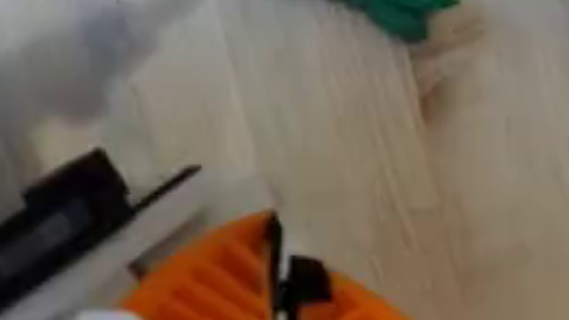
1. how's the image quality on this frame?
It's poor, with the whole frame soft and blurry.
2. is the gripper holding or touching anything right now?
There's a small black piece between the fingers, but I can't tell if it's being held or is part of the gripper.
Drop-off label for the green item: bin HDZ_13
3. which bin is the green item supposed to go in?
It goes in bin HDZ_13.
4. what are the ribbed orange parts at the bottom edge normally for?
They look like gripper fingers, normally used for grasping and picking things up.
5. What's the straight distance from the spot at pixel (9,314) over to the spot at pixel (273,72), in cm?
Around 23.6 centimeters, point to point.
6. Any idea how far the spot at pixel (176,197) is from the spot @ (303,282), in cm?
My estimate is 4.0 centimeters.
